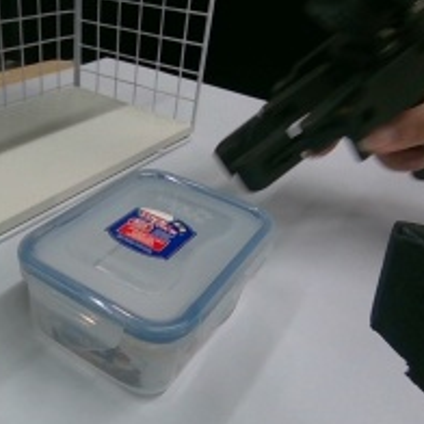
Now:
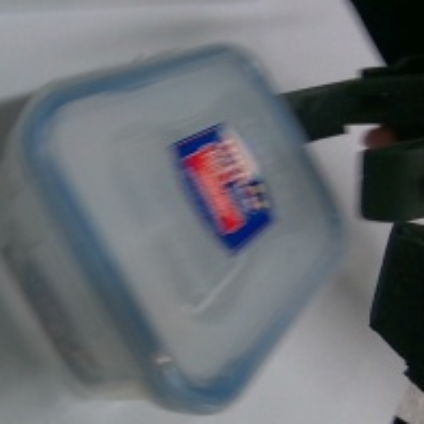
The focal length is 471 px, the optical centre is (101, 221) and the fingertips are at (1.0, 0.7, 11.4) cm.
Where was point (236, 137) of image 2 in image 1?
[148, 209]
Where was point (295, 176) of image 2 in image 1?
[212, 206]
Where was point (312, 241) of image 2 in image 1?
[242, 231]
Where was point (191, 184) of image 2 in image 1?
[123, 240]
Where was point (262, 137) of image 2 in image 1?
[171, 201]
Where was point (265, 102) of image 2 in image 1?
[167, 185]
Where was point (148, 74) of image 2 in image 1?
[84, 207]
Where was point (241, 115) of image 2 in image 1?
[151, 198]
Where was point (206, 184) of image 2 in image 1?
[134, 236]
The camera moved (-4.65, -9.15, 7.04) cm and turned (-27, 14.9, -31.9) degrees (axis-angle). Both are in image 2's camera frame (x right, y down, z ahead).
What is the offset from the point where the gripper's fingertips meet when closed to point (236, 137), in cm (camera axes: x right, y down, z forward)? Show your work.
In image 1: (148, 209)
Lens distortion: small
Corrected for the turn = (148, 209) rotated by (27, -14.9, 31.9) degrees = (94, -27)
Shift in y = -27 - 137 = -164 px
Pixels from centre = -27 - 221 = -248 px
Depth = (focal length · move down - pixels from centre · move ahead) / shift = (471 · (-9.15) - (-248) · 7.04) / (-164) = (-4309.65 - (-1745.92)) / (-164) = -2563.73 / (-164) = 15.6 cm
Right of the camera = (x - centre x) · depth / focal length = (236 - 101) · 15.6 / 471 = 4.5 cm
Down from the camera = (y - centre y) · depth / focal length = (137 - 221) · 15.6 / 471 = -2.8 cm
From the fingertips = (right, down, depth) - fingertips = (4.5, -2.8, 15.6) - (1.0, 0.7, 11.4) = (3.5, -3.5, 4.2) cm
Would the fingertips close on that exact spot? no
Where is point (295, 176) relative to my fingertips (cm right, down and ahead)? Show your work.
In image 1: (212, 206)
Lens distortion: small
Corrected for the turn = (212, 206) rotated by (27, -14.9, 31.9) degrees = (152, 13)
Shift in y = 13 - 176 = -163 px
Pixels from centre = 13 - 221 = -208 px
Depth = (focal length · move down - pixels from centre · move ahead) / shift = (471 · (-9.15) - (-208) · 7.04) / (-163) = (-4309.65 - (-1464.32)) / (-163) = -2845.33 / (-163) = 17.5 cm
Right of the camera = (x - centre x) · depth / focal length = (295 - 101) · 17.5 / 471 = 7.2 cm
Down from the camera = (y - centre y) · depth / focal length = (176 - 221) · 17.5 / 471 = -1.7 cm
From the fingertips = (right, down, depth) - fingertips = (7.2, -1.7, 17.5) - (1.0, 0.7, 11.4) = (6.2, -2.4, 6.1) cm
Would the fingertips close on that exact spot? no
